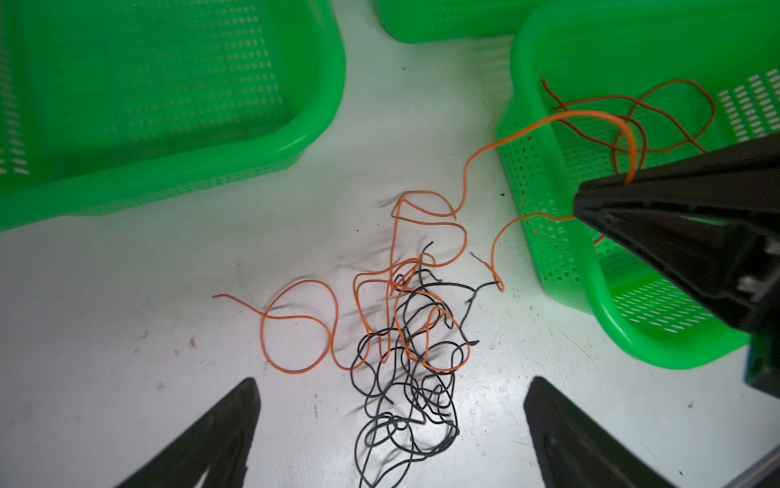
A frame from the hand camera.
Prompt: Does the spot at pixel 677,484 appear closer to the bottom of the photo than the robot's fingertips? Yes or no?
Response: Yes.

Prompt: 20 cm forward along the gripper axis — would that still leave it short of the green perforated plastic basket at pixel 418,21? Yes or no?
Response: Yes.

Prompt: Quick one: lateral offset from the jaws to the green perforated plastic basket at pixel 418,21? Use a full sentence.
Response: The lateral move that lines the hand up with the green perforated plastic basket at pixel 418,21 is 3 cm right.

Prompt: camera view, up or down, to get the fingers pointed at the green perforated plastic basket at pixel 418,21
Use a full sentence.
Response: To point right at the green perforated plastic basket at pixel 418,21, the image-frame shift for the gripper is up.

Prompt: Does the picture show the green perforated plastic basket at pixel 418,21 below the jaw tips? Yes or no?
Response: No.

